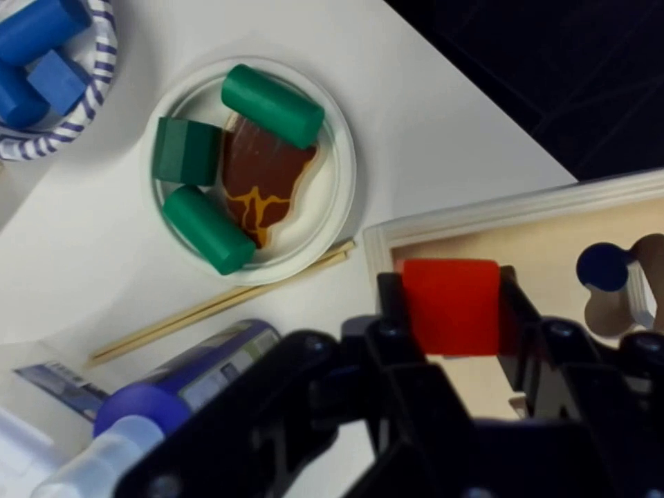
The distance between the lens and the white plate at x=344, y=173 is 325 millimetres.
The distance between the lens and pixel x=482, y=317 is 154 millimetres.
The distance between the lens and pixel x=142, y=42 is 366 millimetres.
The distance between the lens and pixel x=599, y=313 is 200 millimetres.
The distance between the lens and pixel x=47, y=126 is 380 millimetres.
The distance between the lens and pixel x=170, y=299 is 376 millimetres.
